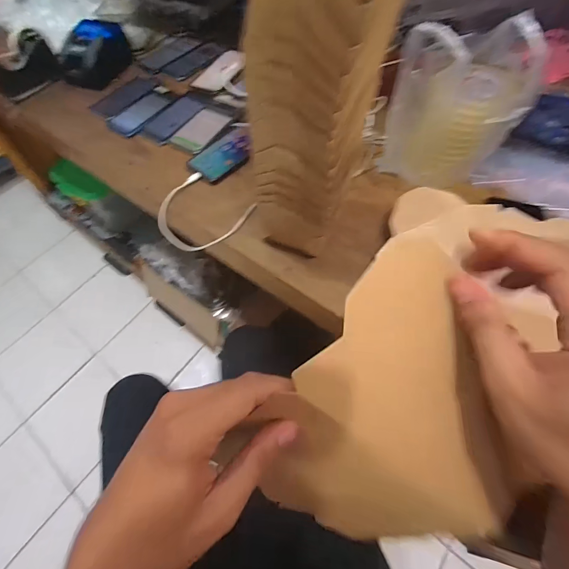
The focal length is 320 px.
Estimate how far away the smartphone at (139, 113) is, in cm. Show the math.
Opposite edges: (114, 132), (170, 96)
True size across the line of sight: about 13.9 cm
Size in pixels = sqrt((170 - 114)^2 + (132 - 96)^2) = 67 px
Depth = focal length * true size / size in pixels = 320 * 13.9 / 67 = 66.4 cm
